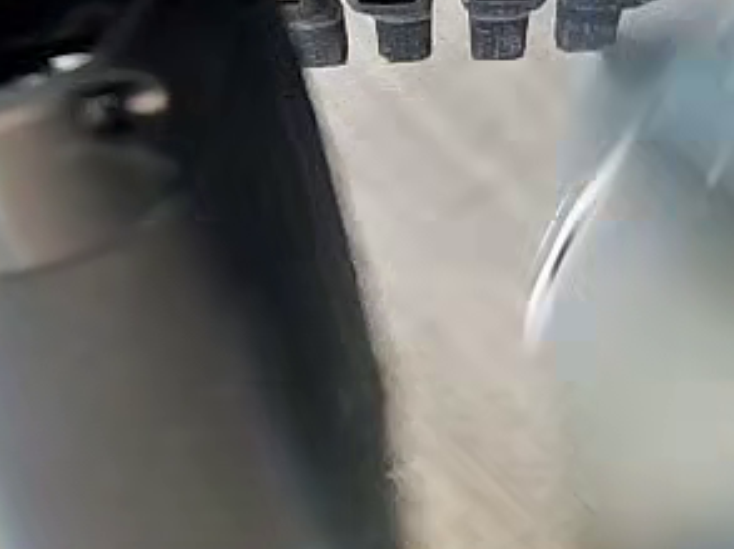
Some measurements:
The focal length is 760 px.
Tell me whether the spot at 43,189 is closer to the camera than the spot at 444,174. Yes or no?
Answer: Yes.
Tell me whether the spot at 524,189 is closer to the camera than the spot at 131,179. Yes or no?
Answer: No.
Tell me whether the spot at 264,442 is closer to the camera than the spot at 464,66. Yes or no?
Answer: Yes.
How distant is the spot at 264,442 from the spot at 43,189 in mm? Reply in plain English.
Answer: The actual distance between the spot at 43,189 and the spot at 264,442 is close to 24 millimetres.
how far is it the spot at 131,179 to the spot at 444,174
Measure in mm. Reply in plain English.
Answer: The 3D distance between the spot at 131,179 and the spot at 444,174 comes to 631 millimetres.
